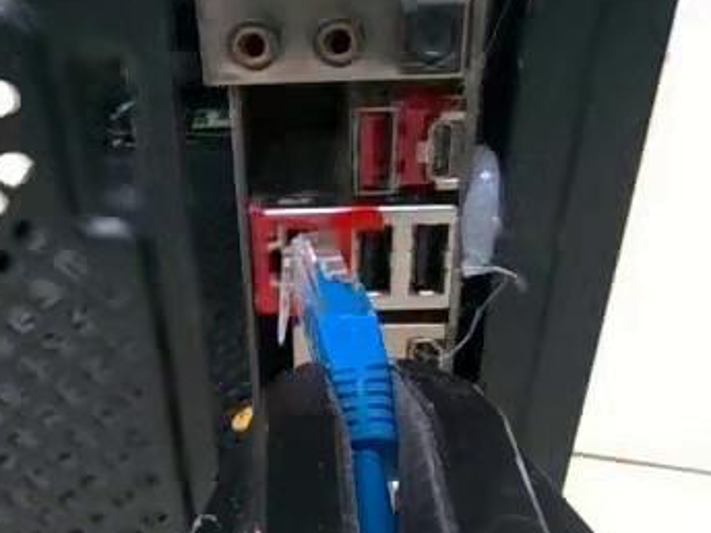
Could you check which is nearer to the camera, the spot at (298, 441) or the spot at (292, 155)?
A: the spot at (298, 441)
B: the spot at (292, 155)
A: the spot at (298, 441)

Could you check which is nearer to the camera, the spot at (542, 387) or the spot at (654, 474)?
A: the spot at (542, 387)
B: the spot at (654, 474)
A: the spot at (542, 387)

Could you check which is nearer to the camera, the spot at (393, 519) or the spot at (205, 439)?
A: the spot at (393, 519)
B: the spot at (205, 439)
A: the spot at (393, 519)

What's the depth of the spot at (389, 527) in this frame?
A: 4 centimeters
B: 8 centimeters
B: 8 centimeters

